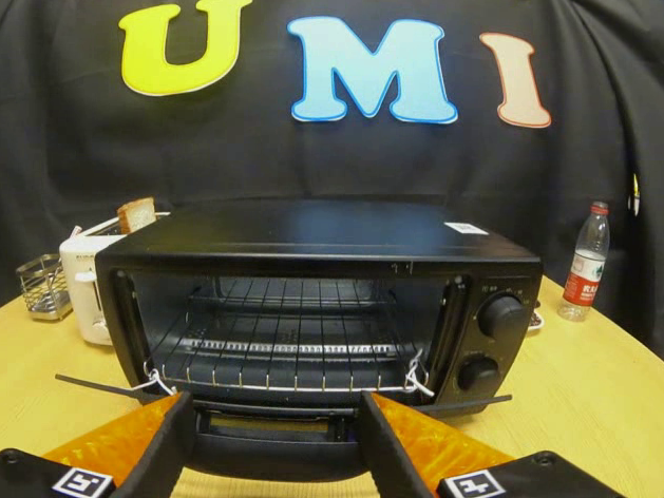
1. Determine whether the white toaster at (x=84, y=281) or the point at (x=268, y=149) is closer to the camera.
the white toaster at (x=84, y=281)
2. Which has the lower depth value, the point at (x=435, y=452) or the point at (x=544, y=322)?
the point at (x=435, y=452)
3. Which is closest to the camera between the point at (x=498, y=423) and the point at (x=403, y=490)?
the point at (x=403, y=490)
